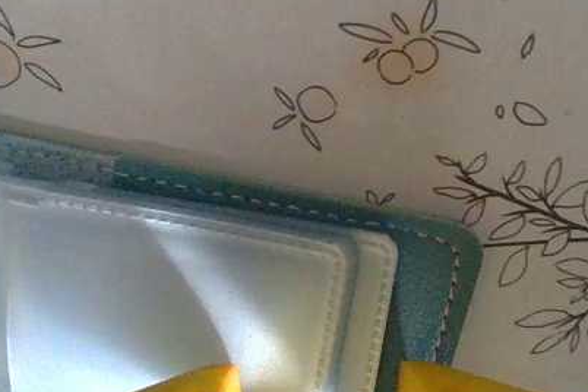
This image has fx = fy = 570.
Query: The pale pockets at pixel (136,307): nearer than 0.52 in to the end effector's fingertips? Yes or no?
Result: no
